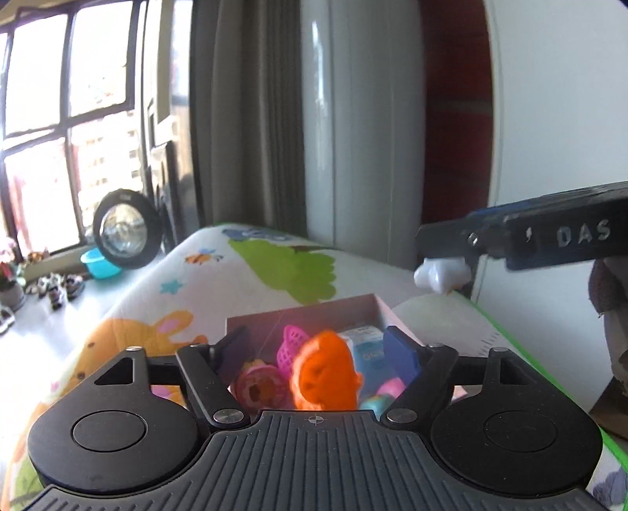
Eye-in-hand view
Measure how far the surface at (x=229, y=227) and the surface at (x=249, y=245) are from each other.
[A] 0.159 metres [B] 0.042 metres [C] 0.308 metres [D] 0.082 metres
Answer:
[A] 0.159 metres
So how far away from us is the surface at (x=249, y=245) in this picture?
[A] 0.870 metres [B] 0.611 metres
Answer:
[B] 0.611 metres
When you look at this photo, can you tell me which of the two, the surface at (x=359, y=262) or the surface at (x=261, y=75), is positioned farther away from the camera that took it?
[A] the surface at (x=261, y=75) [B] the surface at (x=359, y=262)
Answer:
[A] the surface at (x=261, y=75)
What's the distance to the surface at (x=229, y=227) from the camera position?
[A] 0.735 metres [B] 0.484 metres [C] 0.318 metres
Answer:
[A] 0.735 metres
